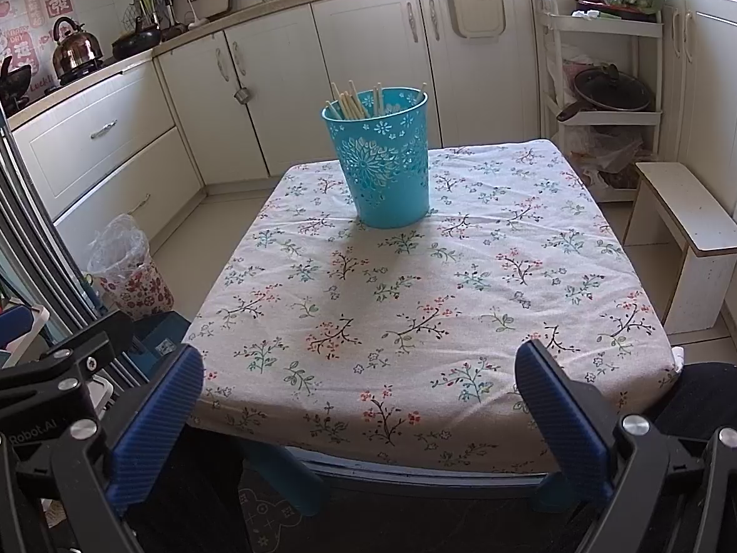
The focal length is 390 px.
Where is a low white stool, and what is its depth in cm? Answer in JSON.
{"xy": [671, 200], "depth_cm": 66.8}
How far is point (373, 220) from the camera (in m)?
0.52
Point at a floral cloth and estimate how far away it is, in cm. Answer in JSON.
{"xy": [347, 339], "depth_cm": 36.9}
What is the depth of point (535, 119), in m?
1.23
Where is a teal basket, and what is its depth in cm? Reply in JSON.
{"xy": [382, 152], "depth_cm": 43.9}
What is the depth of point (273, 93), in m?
1.39
